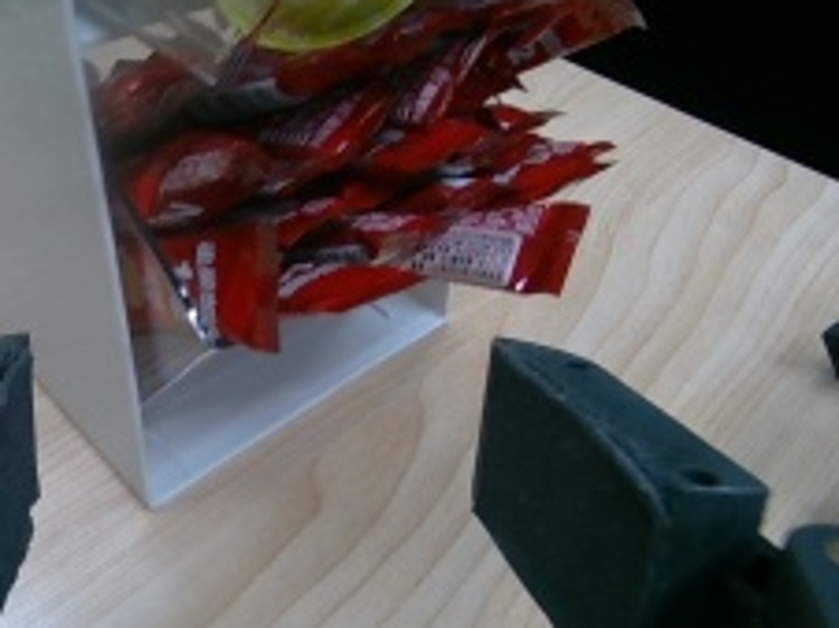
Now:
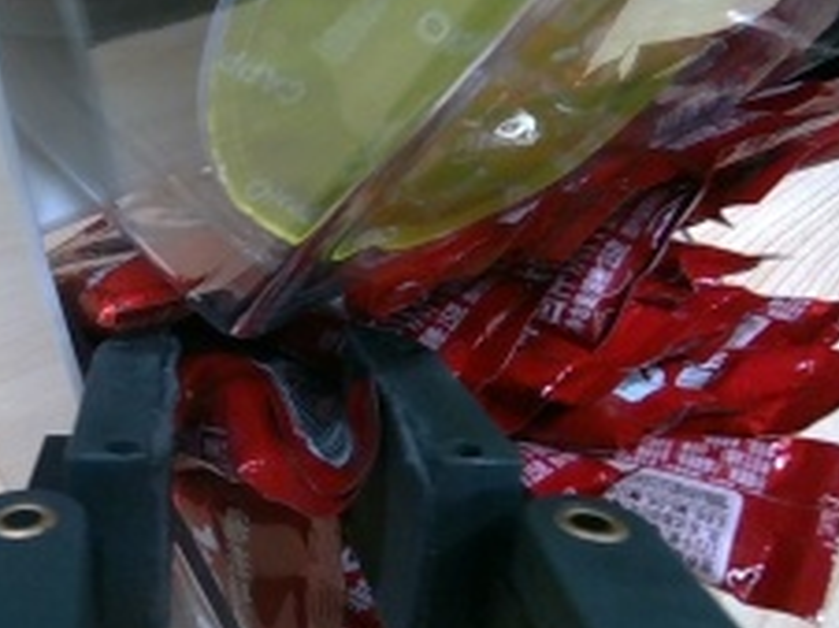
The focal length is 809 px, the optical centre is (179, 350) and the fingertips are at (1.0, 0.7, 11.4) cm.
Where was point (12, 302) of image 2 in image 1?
[29, 148]
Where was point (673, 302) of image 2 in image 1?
[486, 133]
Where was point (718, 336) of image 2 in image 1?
[514, 155]
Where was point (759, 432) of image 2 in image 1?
[533, 200]
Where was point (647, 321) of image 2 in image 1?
[463, 128]
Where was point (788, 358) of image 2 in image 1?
[556, 166]
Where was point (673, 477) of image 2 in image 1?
[482, 230]
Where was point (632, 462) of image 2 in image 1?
[457, 221]
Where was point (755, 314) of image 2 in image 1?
[539, 144]
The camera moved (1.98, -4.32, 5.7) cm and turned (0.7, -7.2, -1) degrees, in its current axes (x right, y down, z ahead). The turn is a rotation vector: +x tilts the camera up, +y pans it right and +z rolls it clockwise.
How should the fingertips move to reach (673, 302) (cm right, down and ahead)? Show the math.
In image 1: (486, 133)
Lens distortion: small
Corrected for the turn = (486, 133) rotated by (-0.7, 7.2, 1) degrees = (612, 138)
Disparity in y = 138 − 302 = -164 px
Pixels from centre = 138 − 350 = -212 px
Depth = (focal length × move down − pixels from centre × move ahead) ÷ disparity = (809 × (-4.32) − (-212) × 5.7) ÷ (-164) = (-3494.88 − (-1208.4)) ÷ (-164) = -2286.48 ÷ (-164) = 13.9 cm
Right of the camera = (x − centre x) × depth ÷ focal length = (673 − 179) × 13.9 ÷ 809 = 8.5 cm
Down from the camera = (y − centre y) × depth ÷ focal length = (302 − 350) × 13.9 ÷ 809 = -0.8 cm
From the fingertips = (right, down, depth) − fingertips = (8.5, -0.8, 13.9) − (1.0, 0.7, 11.4) = (7.5, -1.5, 2.5) cm
If I closed now, would that point be between the fingertips? no
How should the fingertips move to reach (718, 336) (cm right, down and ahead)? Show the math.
In image 1: (514, 155)
Lens distortion: small
Corrected for the turn = (514, 155) rotated by (-0.7, 7.2, 1) degrees = (643, 161)
Disparity in y = 161 − 336 = -175 px
Pixels from centre = 161 − 350 = -189 px
Depth = (focal length × move down − pixels from centre × move ahead) ÷ disparity = (809 × (-4.32) − (-189) × 5.7) ÷ (-175) = (-3494.88 − (-1077.3)) ÷ (-175) = -2417.58 ÷ (-175) = 13.8 cm
Right of the camera = (x − centre x) × depth ÷ focal length = (718 − 179) × 13.8 ÷ 809 = 9.2 cm
Down from the camera = (y − centre y) × depth ÷ focal length = (336 − 350) × 13.8 ÷ 809 = -0.2 cm
From the fingertips = (right, down, depth) − fingertips = (9.2, -0.2, 13.8) − (1.0, 0.7, 11.4) = (8.2, -0.9, 2.4) cm
If I closed now, would that point be between the fingertips? no
